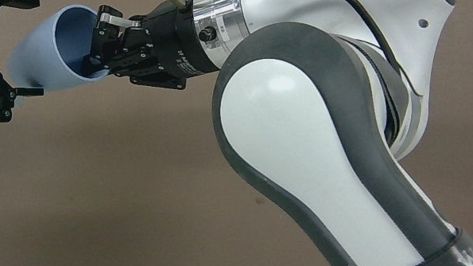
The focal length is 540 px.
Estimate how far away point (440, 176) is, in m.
0.842
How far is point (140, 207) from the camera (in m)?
0.839
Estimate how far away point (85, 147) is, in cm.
84.7
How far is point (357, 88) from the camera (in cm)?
29.1
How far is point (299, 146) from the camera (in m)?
0.294
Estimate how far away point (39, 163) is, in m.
0.844
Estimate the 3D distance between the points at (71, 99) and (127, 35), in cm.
37.3
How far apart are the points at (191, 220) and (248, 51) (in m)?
0.572
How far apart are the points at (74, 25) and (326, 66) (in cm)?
34.6
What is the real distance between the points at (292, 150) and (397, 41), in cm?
12.7
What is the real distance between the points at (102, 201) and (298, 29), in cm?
59.6
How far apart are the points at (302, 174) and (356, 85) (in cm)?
5.6
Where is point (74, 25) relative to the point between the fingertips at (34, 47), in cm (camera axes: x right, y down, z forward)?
4.0, -2.5, 1.2
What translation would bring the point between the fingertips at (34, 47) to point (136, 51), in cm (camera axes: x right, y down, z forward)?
11.0, 0.7, -5.6
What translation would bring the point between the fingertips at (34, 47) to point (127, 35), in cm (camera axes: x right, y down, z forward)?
10.2, -0.7, -6.9
